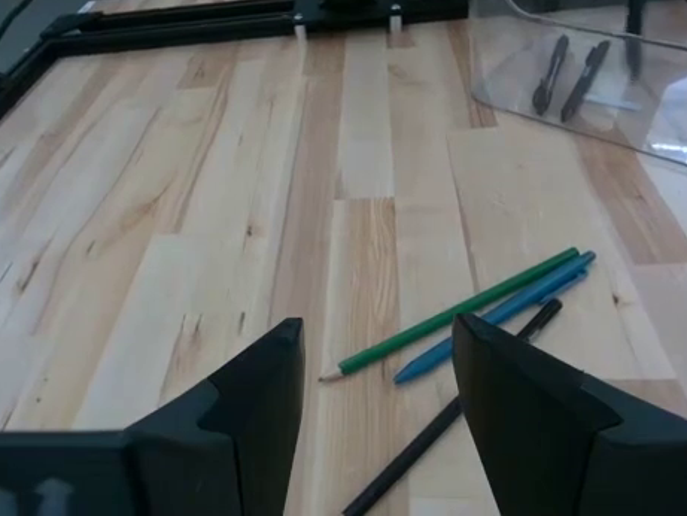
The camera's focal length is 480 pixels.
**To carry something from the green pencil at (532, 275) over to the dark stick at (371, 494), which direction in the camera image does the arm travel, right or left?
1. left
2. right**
1

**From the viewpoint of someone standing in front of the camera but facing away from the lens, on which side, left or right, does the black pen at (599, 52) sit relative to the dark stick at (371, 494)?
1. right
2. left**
1

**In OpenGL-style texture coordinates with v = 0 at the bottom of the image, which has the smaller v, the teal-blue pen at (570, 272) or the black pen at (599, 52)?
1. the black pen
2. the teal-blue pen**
2

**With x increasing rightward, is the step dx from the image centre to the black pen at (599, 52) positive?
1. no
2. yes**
2

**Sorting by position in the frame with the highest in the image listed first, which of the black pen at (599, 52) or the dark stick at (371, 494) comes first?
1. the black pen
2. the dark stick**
1

